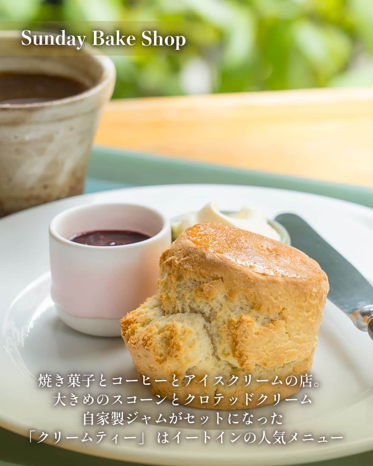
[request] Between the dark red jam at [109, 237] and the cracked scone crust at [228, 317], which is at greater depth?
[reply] The dark red jam.
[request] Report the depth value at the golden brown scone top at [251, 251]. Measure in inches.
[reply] 12.3 inches.
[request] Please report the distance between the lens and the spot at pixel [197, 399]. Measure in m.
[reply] 0.300 metres.
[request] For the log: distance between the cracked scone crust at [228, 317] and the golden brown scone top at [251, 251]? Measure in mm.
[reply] 26 millimetres.
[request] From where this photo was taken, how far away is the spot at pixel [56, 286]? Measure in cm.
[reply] 34.4 centimetres.
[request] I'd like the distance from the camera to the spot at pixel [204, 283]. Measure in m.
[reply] 0.300 metres.
